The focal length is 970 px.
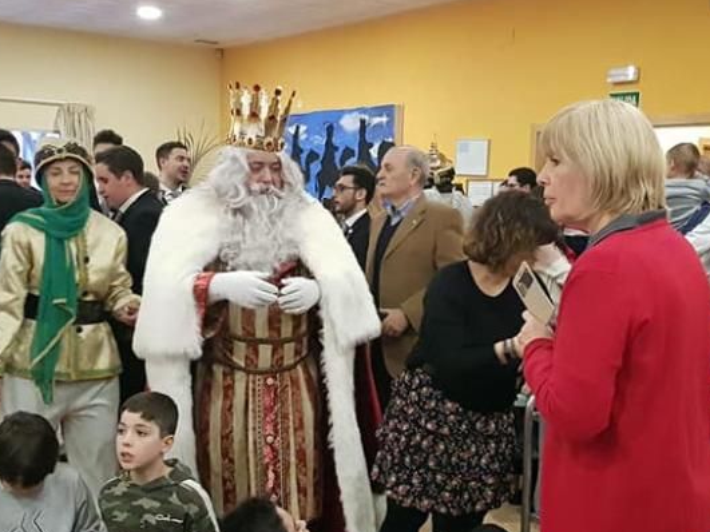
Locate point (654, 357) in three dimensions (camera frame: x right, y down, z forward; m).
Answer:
(0.48, 0.15, 1.54)

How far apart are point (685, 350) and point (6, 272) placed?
2145 mm

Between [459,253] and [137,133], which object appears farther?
[137,133]

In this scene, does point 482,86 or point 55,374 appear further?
point 482,86

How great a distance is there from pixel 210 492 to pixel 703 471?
1657mm

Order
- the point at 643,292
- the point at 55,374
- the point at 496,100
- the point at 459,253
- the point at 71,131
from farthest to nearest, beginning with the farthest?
the point at 71,131 > the point at 496,100 > the point at 459,253 > the point at 55,374 > the point at 643,292

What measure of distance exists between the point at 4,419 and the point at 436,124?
578cm

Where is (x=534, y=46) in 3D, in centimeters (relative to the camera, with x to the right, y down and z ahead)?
(131, -160, 710)

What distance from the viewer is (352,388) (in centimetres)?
292

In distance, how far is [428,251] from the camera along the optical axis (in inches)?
143

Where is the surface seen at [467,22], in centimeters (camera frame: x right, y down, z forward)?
(89, -192, 769)

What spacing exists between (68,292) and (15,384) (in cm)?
33

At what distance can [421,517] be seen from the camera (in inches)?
105

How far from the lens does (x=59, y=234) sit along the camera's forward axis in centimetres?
305

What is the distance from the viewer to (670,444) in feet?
5.16

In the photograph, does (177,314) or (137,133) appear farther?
(137,133)

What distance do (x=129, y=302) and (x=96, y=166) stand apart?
107 cm

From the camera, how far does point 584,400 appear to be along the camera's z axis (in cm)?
152

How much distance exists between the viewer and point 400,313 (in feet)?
11.3

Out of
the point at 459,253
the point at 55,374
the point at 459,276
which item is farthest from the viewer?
the point at 459,253

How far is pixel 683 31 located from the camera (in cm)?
599

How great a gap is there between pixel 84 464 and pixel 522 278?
6.28 ft

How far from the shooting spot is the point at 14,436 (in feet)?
8.37
